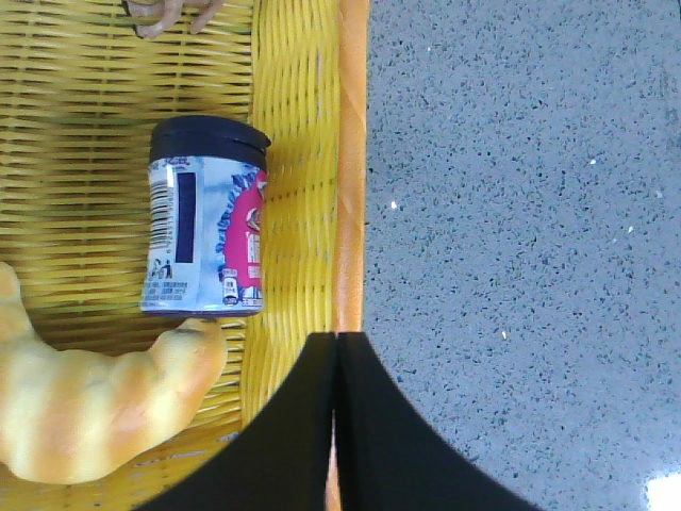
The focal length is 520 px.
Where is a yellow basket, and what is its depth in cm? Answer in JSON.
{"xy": [275, 64], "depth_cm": 24.8}
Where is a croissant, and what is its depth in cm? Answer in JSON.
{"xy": [81, 410], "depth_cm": 19.4}
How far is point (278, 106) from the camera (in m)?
0.242
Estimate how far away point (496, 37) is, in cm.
30.3
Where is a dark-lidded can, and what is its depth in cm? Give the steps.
Position in the image: (206, 159)
Edge pixels: (201, 315), (210, 116)
Apparent size = sqrt((210 - 201)^2 + (315 - 116)^2) = 199 px
True size: about 7.9 cm
Depth = focal length * true size / apparent size = 520 * 7.9 / 199 = 20.6 cm
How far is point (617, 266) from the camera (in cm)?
30.5
